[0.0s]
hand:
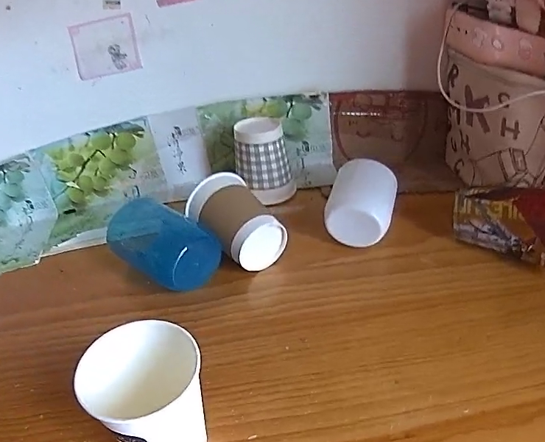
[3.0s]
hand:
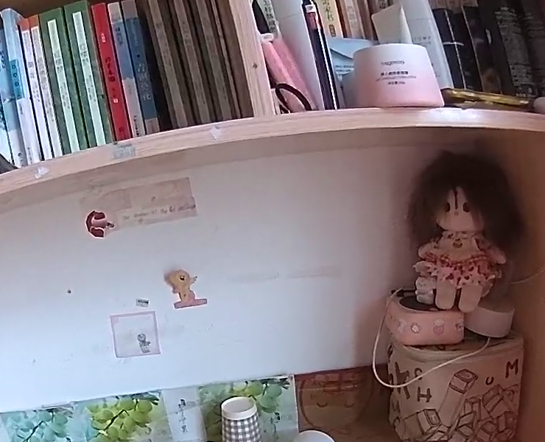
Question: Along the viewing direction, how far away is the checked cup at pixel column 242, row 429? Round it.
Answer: The camera's distance to the checked cup at pixel column 242, row 429 comes out to 0.61 m.

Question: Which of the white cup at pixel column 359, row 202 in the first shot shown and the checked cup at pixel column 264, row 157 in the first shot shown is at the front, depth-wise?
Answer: For the white cup at pixel column 359, row 202 in the first shot shown versus the checked cup at pixel column 264, row 157 in the first shot shown, closer to the camera is the white cup.

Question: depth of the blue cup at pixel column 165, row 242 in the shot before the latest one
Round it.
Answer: The blue cup at pixel column 165, row 242 in the shot before the latest one is at a depth of 0.39 m.

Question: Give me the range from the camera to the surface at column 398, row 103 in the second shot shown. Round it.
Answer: The surface at column 398, row 103 in the second shot shown lies at roughly 0.37 m from the camera.

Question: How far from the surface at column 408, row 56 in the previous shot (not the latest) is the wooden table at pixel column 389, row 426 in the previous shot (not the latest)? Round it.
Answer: The real-world distance between the wooden table at pixel column 389, row 426 in the previous shot (not the latest) and the surface at column 408, row 56 in the previous shot (not the latest) is approximately 0.43 m.

